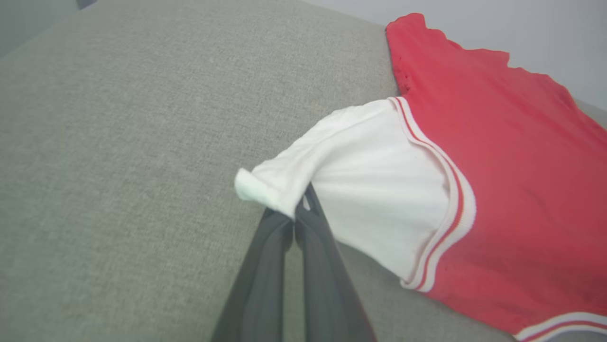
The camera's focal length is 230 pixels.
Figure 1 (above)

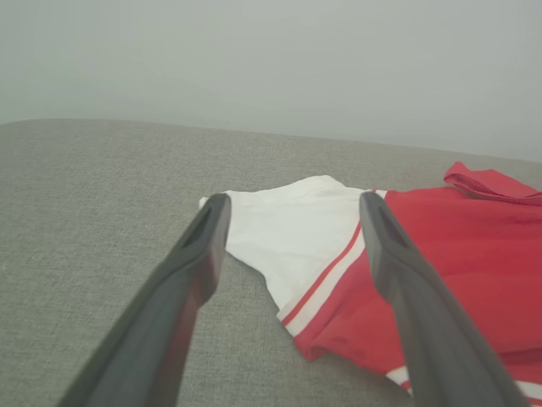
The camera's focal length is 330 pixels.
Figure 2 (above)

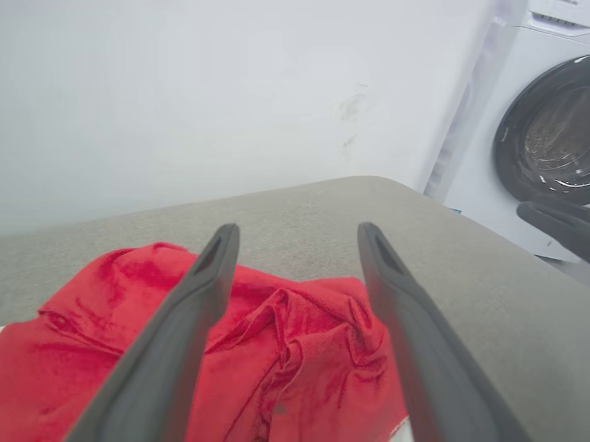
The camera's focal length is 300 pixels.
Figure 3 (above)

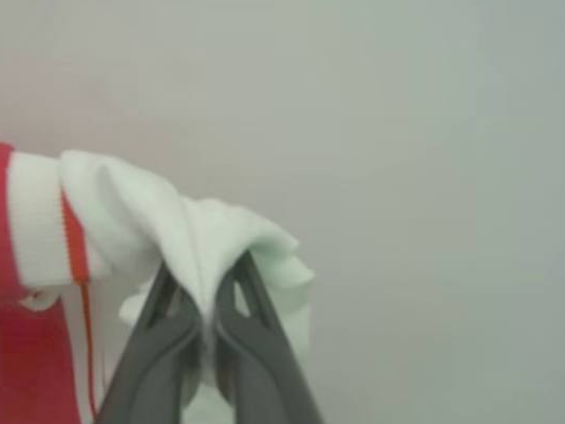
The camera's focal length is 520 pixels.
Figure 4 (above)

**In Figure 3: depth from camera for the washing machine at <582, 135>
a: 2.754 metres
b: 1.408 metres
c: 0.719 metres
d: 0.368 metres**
c

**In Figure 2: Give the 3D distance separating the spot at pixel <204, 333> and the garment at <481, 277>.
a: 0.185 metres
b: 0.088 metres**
a

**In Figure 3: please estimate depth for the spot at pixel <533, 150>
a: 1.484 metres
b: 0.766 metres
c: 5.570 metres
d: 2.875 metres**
b

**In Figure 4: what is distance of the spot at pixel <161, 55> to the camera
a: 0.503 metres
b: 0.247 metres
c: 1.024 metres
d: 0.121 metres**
b

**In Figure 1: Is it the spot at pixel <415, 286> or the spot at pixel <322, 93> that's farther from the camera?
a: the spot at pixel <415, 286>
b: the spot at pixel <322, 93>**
b

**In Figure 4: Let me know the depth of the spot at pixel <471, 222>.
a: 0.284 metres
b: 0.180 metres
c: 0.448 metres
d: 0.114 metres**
a

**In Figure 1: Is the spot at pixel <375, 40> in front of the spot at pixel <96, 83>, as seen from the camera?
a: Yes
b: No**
b

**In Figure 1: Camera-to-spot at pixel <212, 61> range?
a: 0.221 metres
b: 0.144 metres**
a

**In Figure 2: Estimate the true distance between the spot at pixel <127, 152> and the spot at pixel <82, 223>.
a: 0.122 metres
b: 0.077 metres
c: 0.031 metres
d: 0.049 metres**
a

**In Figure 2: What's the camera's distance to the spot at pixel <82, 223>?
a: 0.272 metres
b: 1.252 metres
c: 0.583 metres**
a

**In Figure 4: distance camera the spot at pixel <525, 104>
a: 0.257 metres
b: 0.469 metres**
a

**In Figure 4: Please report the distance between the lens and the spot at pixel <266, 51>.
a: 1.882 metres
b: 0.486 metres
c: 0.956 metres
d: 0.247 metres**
d

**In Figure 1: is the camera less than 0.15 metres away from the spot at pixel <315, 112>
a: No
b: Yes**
a

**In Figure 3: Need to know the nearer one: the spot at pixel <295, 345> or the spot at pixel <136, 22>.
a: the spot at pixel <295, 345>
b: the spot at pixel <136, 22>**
a

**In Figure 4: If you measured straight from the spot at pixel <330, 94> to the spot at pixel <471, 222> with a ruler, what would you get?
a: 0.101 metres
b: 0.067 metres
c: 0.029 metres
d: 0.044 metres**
a

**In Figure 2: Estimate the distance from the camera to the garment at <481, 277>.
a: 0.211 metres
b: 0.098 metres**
a

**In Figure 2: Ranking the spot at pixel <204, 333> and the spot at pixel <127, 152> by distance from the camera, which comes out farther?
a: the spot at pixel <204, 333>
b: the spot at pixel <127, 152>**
b

